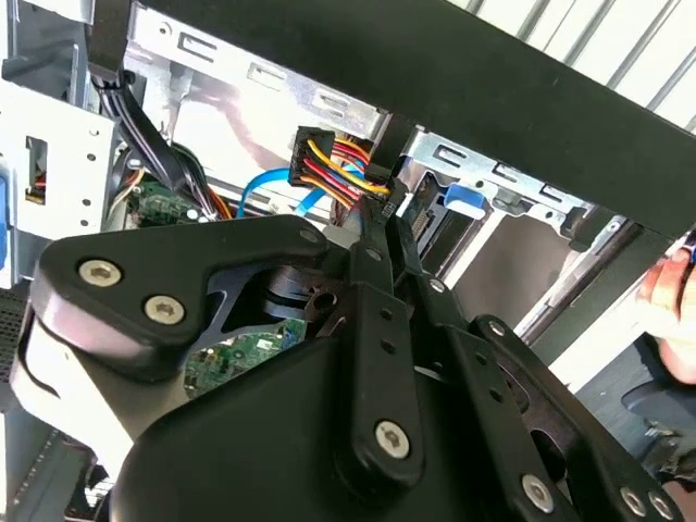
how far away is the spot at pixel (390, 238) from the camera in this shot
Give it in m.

Approx. 0.155 m

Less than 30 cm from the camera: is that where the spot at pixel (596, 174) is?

Yes

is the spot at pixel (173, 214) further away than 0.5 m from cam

No

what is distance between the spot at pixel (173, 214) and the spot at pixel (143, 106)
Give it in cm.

Approx. 10.7 cm

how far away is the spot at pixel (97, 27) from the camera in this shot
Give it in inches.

Approx. 5.0 in

